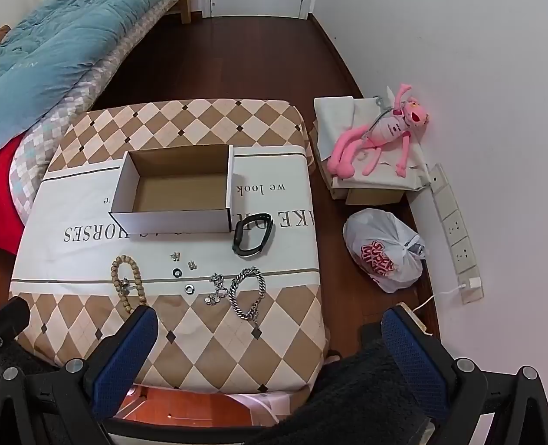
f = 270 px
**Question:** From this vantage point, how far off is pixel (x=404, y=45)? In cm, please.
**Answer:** Roughly 79.0 cm from the viewpoint.

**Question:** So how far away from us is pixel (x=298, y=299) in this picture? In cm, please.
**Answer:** Approximately 37.7 cm.

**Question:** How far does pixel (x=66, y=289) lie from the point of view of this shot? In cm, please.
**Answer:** I'd estimate 33.7 cm.

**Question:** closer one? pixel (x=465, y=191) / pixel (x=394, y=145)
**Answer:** Pixel (x=465, y=191) is nearer.

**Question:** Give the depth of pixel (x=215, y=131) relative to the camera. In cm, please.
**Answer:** That's 51.7 cm.

